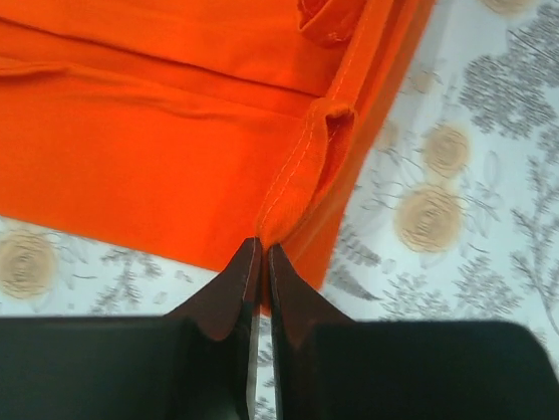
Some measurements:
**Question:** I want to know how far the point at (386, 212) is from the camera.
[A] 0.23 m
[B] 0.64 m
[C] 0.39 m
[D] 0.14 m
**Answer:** A

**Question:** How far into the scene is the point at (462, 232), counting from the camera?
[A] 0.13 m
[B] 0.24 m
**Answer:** B

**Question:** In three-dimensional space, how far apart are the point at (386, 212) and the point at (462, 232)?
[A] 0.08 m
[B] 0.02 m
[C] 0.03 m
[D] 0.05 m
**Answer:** D

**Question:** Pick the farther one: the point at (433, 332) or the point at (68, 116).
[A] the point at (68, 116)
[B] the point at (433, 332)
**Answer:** A

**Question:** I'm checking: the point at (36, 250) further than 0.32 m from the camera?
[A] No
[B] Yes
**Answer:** A

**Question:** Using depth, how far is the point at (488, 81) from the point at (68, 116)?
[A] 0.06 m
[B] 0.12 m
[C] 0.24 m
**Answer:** C

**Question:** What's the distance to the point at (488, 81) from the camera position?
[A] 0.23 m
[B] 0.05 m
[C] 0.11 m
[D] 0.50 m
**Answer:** A

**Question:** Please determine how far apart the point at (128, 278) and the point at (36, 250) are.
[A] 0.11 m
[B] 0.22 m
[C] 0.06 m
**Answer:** C

